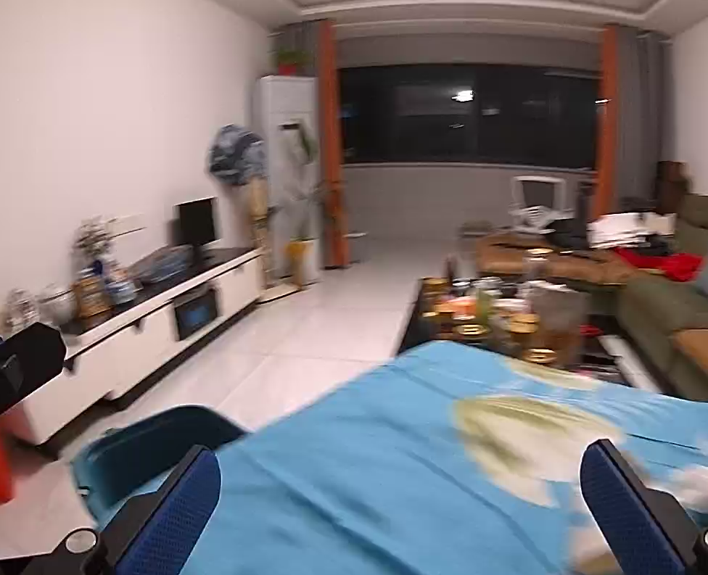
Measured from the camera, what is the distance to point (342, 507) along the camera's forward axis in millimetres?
268

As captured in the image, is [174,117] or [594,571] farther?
[174,117]

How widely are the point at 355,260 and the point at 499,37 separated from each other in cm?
271.6

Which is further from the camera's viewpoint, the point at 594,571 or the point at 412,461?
the point at 412,461

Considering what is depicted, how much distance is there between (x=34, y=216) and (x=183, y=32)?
1.60 metres

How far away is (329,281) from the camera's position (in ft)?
11.59

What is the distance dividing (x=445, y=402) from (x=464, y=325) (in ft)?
2.62

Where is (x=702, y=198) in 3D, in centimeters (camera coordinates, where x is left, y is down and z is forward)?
(-217.4, -63.3, 214.9)

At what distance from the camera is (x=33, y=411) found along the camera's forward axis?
1211mm

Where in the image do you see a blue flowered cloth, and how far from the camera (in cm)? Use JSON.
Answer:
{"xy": [394, 534], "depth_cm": 24.3}

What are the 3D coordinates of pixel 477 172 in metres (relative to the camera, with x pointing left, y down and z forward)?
(-1.258, -1.217, 4.402)

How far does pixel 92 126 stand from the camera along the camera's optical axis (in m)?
1.83

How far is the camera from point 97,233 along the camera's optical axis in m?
1.85

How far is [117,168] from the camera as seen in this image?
2044 millimetres

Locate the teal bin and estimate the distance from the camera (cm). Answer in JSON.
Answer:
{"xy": [141, 454], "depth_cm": 46.0}

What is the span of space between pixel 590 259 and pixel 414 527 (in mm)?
2425

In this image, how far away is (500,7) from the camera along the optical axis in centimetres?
281.2

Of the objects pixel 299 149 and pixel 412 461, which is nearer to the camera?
pixel 412 461

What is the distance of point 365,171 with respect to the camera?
184.17 inches
